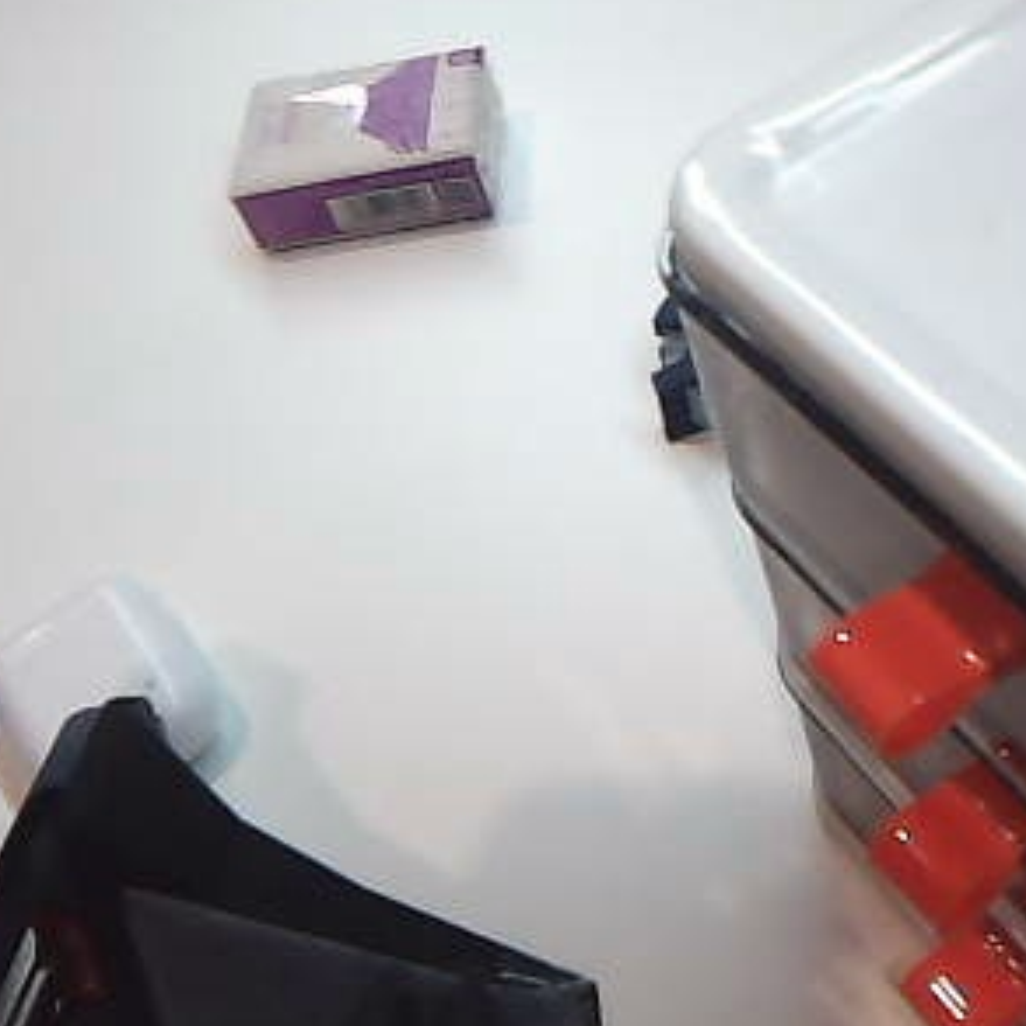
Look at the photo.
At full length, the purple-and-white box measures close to eighty millimetres.
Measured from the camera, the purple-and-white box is four hundred sixty-three millimetres away.
